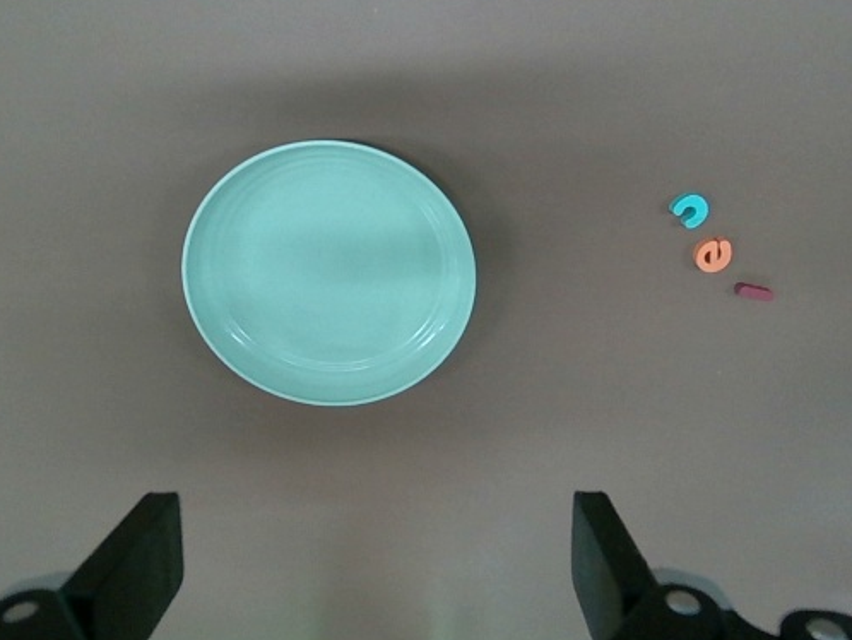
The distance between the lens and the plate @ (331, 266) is 0.465 m.
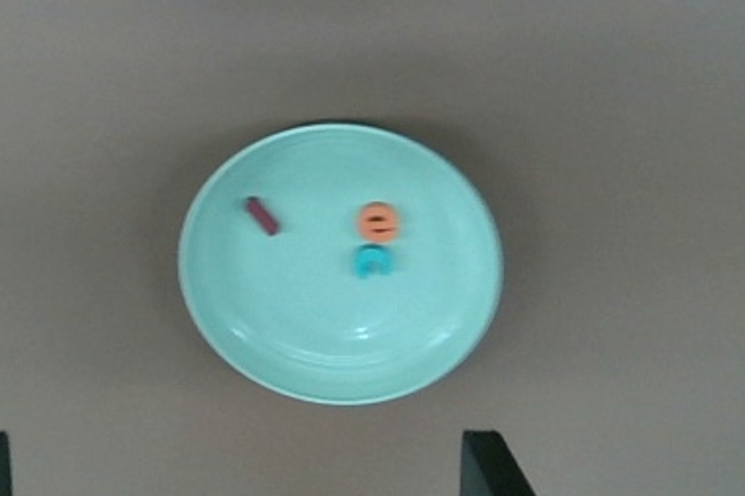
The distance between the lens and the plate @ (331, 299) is 0.503 m.
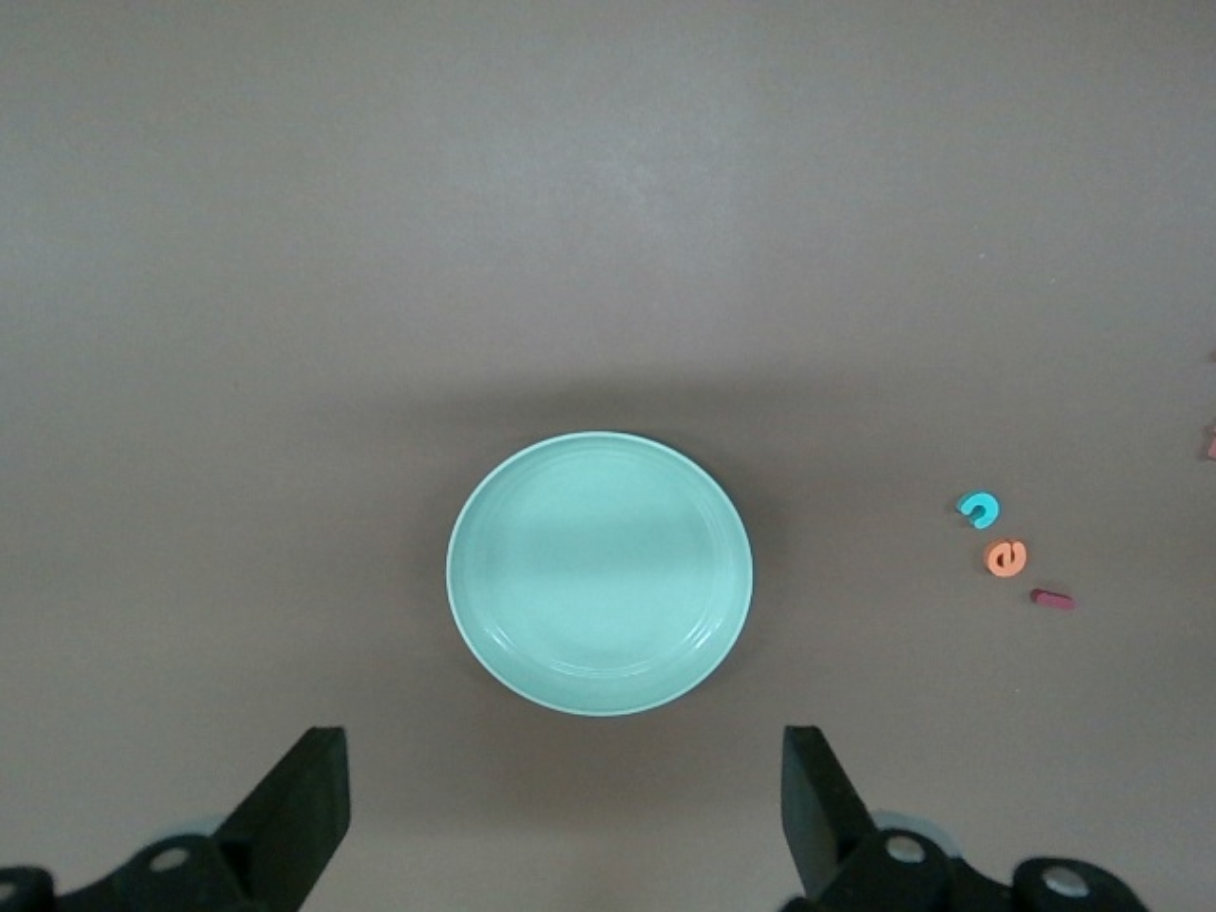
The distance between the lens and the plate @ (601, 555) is 0.491 m.
